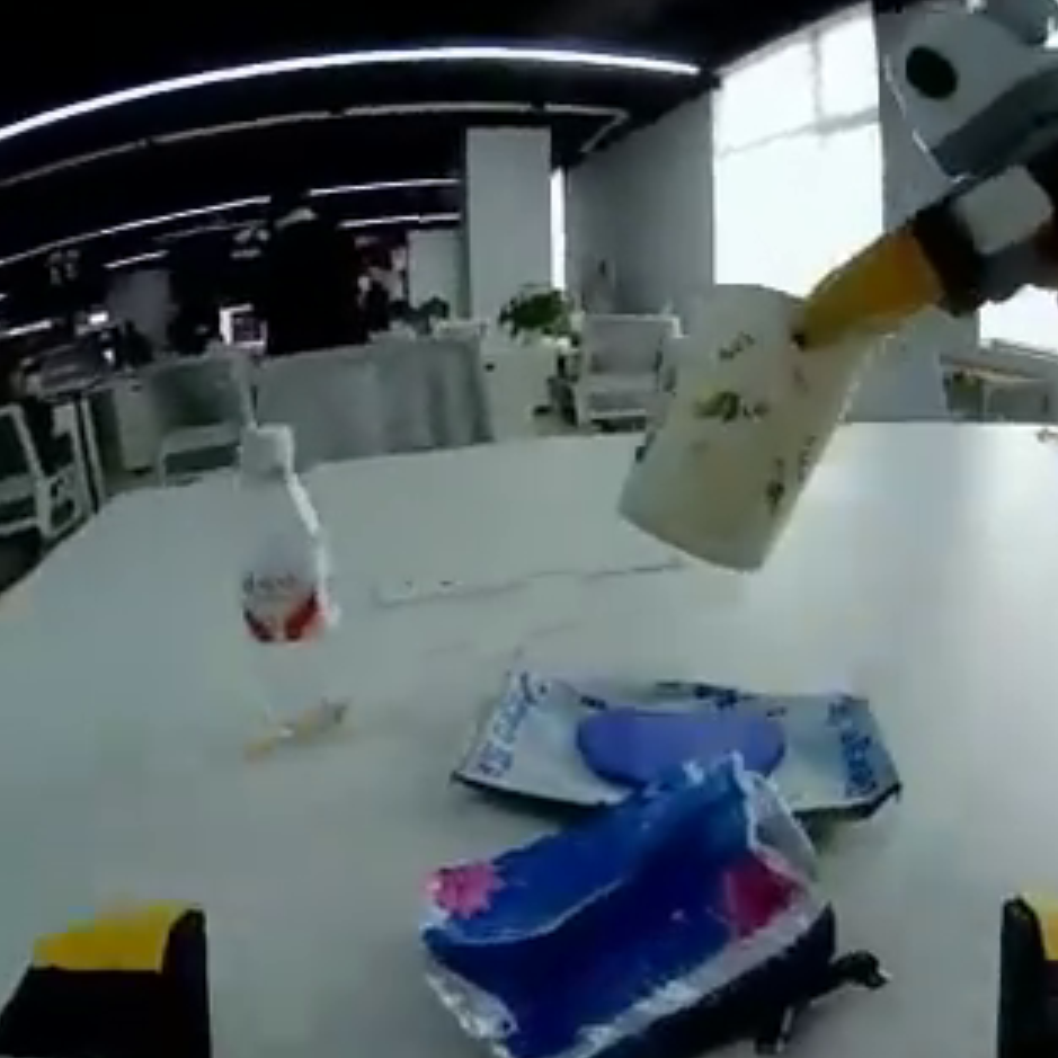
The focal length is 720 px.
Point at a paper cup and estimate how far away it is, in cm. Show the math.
Position in the image: (728, 458)
Endpoints: (674, 399), (815, 455)
Span in the image = √((815 − 674)² + (455 − 399)²) = 152 px
Real span ≈ 4.8 cm
Distance = focal length × real span / span in the image = 720 × 4.8 / 152 = 22.7 cm
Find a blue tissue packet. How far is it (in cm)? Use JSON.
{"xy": [660, 931], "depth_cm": 23.0}
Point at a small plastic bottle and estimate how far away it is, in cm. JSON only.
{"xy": [292, 610], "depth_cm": 35.5}
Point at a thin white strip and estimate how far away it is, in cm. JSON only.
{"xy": [414, 52], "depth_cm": 313.4}
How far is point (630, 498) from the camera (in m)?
0.23
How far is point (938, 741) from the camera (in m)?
0.37
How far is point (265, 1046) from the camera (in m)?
0.20
